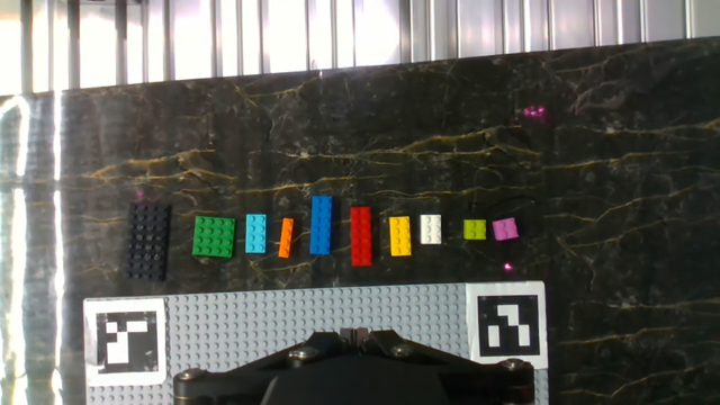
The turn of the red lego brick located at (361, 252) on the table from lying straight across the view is 90 degrees.
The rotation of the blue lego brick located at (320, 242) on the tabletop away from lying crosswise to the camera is 86 degrees.
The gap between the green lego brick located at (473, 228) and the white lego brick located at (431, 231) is 2 centimetres.
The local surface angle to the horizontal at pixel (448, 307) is 1 degree.
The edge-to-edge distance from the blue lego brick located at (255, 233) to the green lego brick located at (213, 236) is 1 centimetre.
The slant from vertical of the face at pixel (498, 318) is 89 degrees.
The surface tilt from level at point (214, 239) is 2 degrees.
